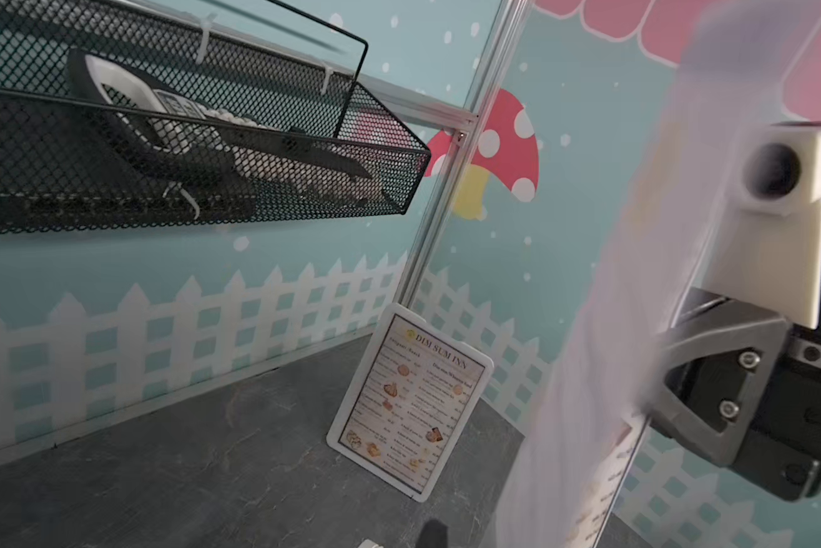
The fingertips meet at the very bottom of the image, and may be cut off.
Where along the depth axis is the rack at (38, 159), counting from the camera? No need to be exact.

22cm

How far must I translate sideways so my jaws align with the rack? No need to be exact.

left by 23cm

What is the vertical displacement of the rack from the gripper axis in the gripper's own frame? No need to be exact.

up by 5cm

